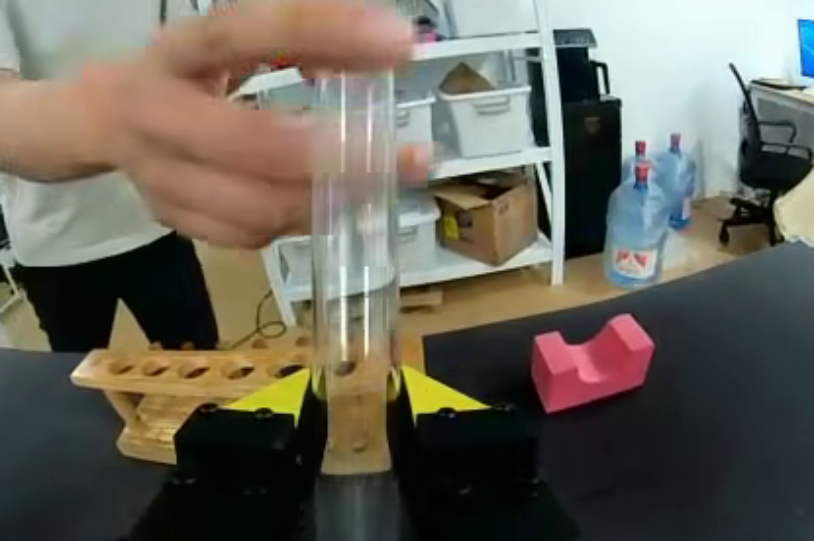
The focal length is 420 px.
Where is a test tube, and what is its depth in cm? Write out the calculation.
Pixel: (354, 185)
Opposite edges: (314, 385), (397, 384)
Span in pixels = sqrt((397 - 314)^2 + (385 - 384)^2) = 83 px
Actual span ≈ 1.9 cm
Depth = focal length * actual span / span in pixels = 420 * 1.9 / 83 = 9.6 cm
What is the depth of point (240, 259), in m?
2.408
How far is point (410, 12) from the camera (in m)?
1.353
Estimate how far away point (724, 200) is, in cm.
181.3
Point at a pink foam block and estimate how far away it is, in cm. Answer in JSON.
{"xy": [603, 367], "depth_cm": 24.0}
